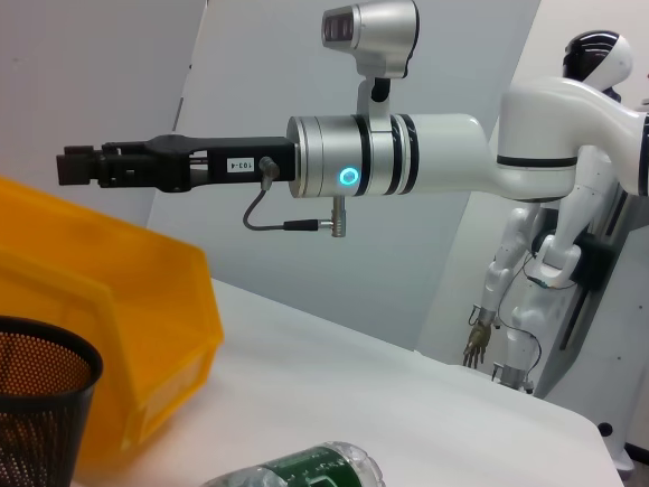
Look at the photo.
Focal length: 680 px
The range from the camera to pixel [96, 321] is 38.7 cm.
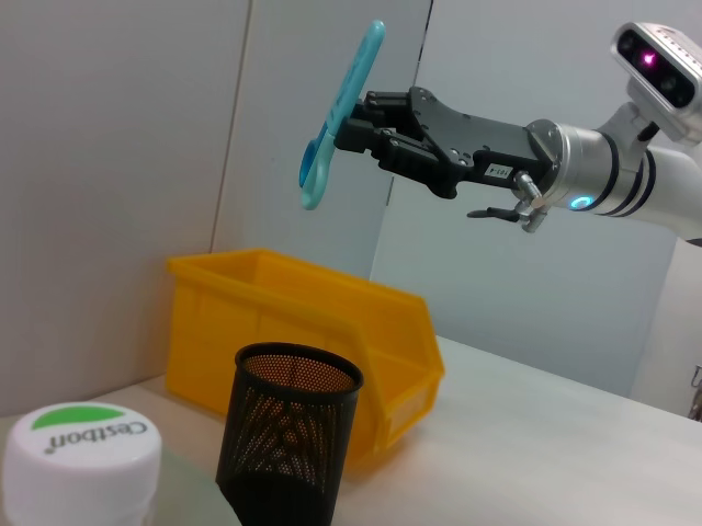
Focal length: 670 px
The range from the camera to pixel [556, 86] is 89.4 cm.
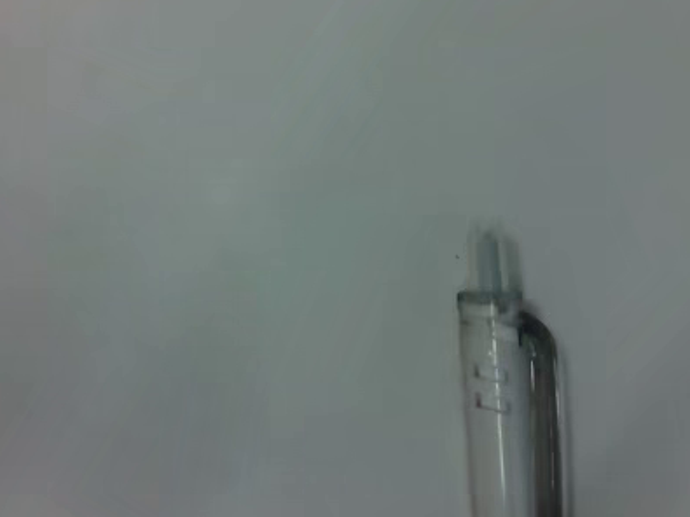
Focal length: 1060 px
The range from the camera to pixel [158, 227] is 18.6 cm.
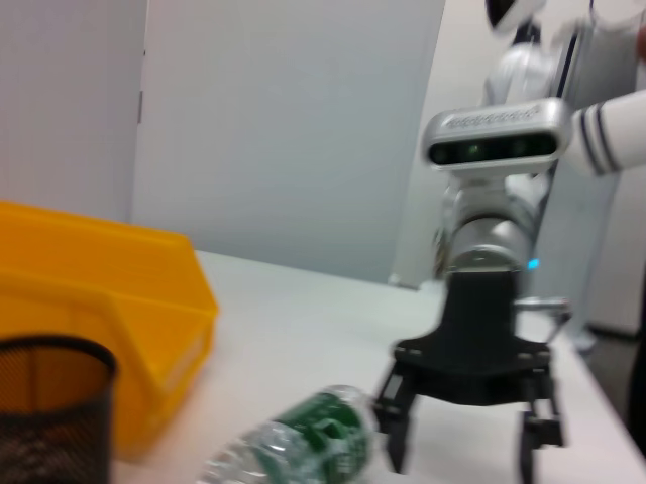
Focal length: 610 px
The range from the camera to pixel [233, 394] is 51.6 cm.
